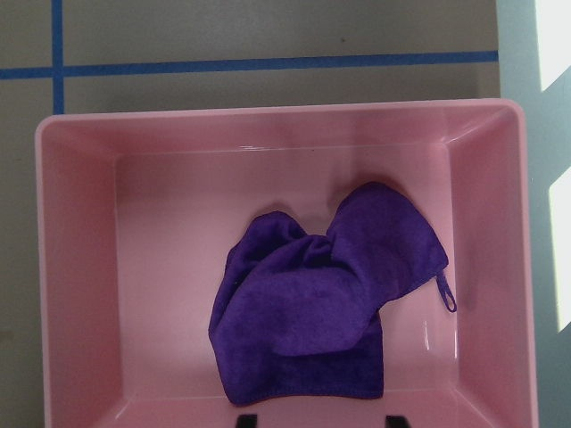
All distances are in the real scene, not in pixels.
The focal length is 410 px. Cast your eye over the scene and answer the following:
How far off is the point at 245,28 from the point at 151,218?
0.629 ft

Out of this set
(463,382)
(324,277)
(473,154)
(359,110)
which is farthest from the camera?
(463,382)

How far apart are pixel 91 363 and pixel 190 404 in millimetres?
94

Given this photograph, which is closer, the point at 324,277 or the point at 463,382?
the point at 324,277

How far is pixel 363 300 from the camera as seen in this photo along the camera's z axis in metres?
0.301

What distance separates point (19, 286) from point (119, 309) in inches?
3.74

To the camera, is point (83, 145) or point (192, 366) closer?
point (83, 145)

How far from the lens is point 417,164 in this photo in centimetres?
37.0

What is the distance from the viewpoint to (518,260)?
27.5 cm

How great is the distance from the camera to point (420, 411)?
0.343 m

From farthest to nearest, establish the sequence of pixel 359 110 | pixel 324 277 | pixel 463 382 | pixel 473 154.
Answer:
pixel 463 382 > pixel 473 154 > pixel 324 277 > pixel 359 110

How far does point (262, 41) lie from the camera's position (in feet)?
1.227

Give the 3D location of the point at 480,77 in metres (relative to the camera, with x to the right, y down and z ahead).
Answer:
(0.175, -0.123, 0.373)

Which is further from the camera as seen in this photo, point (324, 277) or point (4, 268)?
point (4, 268)

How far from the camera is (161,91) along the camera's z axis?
1.224ft

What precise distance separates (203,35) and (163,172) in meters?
0.130

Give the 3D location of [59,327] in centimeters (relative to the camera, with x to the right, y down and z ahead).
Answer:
(-15.4, 7.8, 28.0)

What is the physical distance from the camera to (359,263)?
0.297 meters

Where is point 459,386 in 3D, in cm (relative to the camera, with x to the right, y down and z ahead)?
(15.3, 15.4, 36.5)

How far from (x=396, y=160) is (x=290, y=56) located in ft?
0.440

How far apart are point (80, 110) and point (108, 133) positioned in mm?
98

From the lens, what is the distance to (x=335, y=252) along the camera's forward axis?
0.308 metres

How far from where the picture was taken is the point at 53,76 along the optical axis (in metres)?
0.374
